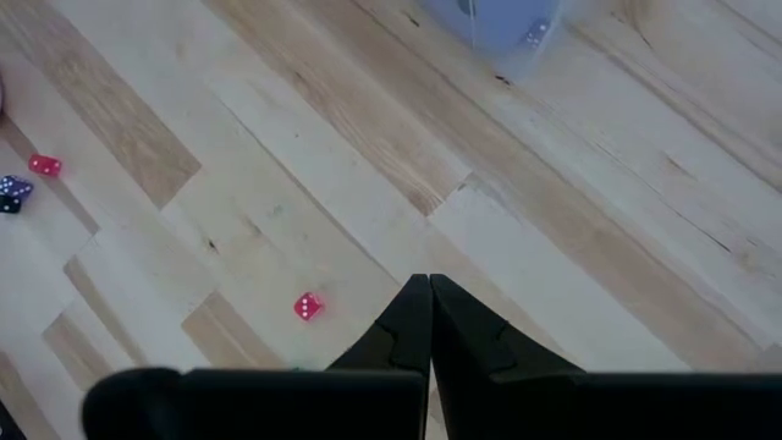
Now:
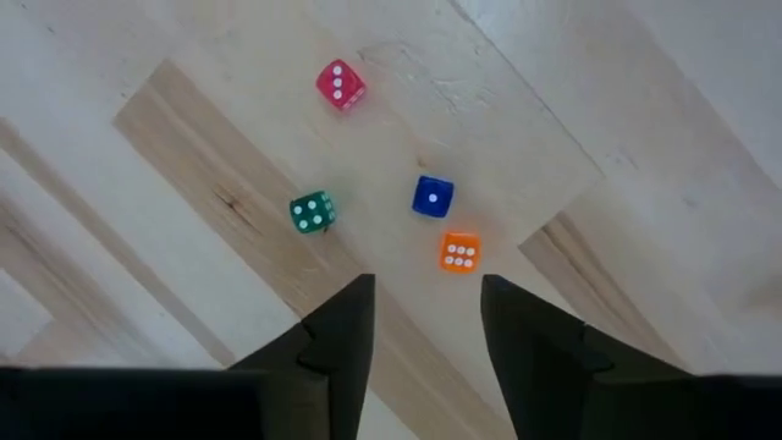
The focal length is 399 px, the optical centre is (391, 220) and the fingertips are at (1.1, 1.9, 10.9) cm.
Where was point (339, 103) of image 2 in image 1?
[305, 318]
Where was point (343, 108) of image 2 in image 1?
[307, 320]
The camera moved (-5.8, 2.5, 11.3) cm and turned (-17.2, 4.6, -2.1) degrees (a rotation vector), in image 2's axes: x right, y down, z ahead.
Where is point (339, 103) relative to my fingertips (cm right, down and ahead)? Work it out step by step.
Match in image 1: (305, 318)
Lens distortion: small
Without the rotation = (305, 318) rotated by (17.2, -4.6, 2.1) degrees = (272, 193)
Parallax in y = 193 - 103 = 90 px
Pixels from centre = 193 - 220 = -27 px
Depth = (focal length · move down - pixels from centre · move ahead) / parallax = (399 · 2.5 - (-27) · 11.3) / 90 = (997.5 - (-305.1)) / 90 = 1302.6 / 90 = 14.5 cm
Right of the camera = (x - centre x) · depth / focal length = (339 - 391) · 14.5 / 399 = -1.9 cm
Down from the camera = (y - centre y) · depth / focal length = (103 - 220) · 14.5 / 399 = -4.3 cm
Offset = (right, down, depth) - fingertips = (-1.9, -4.3, 14.5) - (1.1, 1.9, 10.9) = (-3.0, -6.2, 3.6) cm
If I closed now, would that point be between the fingertips? no
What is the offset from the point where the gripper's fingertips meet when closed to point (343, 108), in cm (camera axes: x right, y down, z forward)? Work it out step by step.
Match in image 1: (307, 320)
Lens distortion: small
Without the rotation = (307, 320) rotated by (17.2, -4.6, 2.1) degrees = (274, 195)
Parallax in y = 195 - 108 = 87 px
Pixels from centre = 195 - 220 = -25 px
Depth = (focal length · move down - pixels from centre · move ahead) / parallax = (399 · 2.5 - (-25) · 11.3) / 87 = (997.5 - (-282.5)) / 87 = 1280 / 87 = 14.7 cm
Right of the camera = (x - centre x) · depth / focal length = (343 - 391) · 14.7 / 399 = -1.8 cm
Down from the camera = (y - centre y) · depth / focal length = (108 - 220) · 14.7 / 399 = -4.1 cm
Offset = (right, down, depth) - fingertips = (-1.8, -4.1, 14.7) - (1.1, 1.9, 10.9) = (-2.9, -6.0, 3.8) cm
If I closed now, would that point be between the fingertips? no
